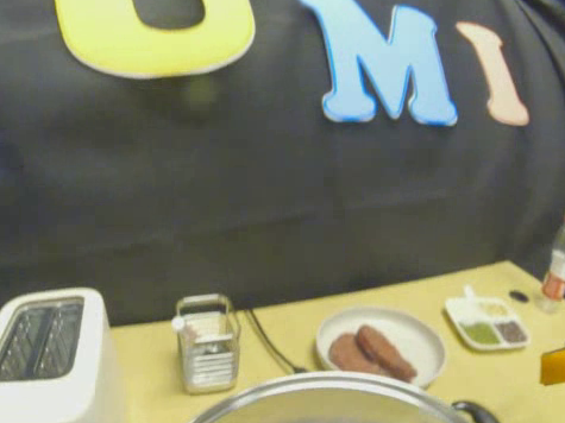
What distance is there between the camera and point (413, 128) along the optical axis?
69.3cm

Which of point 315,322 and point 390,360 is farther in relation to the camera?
point 315,322

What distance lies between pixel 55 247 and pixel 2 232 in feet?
0.296

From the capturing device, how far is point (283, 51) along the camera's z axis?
55.7 cm

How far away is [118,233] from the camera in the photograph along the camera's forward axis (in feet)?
1.772

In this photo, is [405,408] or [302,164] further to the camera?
[302,164]

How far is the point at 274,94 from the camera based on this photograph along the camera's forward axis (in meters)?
0.571

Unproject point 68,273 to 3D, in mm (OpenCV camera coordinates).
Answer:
(-338, 110, 527)

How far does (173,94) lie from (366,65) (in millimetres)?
344

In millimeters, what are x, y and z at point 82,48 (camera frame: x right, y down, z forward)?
(-241, -274, 438)

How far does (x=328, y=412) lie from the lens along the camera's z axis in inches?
12.04

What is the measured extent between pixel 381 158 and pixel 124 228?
0.472 metres

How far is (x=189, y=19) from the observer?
48.8 centimetres

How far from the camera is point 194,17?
0.490 metres

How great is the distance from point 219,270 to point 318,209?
0.209m

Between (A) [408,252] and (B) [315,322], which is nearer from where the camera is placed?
(B) [315,322]

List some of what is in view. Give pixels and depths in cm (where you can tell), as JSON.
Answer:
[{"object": "wire basket", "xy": [208, 342]}, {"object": "white toaster", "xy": [50, 398], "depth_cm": 19.9}]

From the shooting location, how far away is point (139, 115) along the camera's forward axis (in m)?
0.497
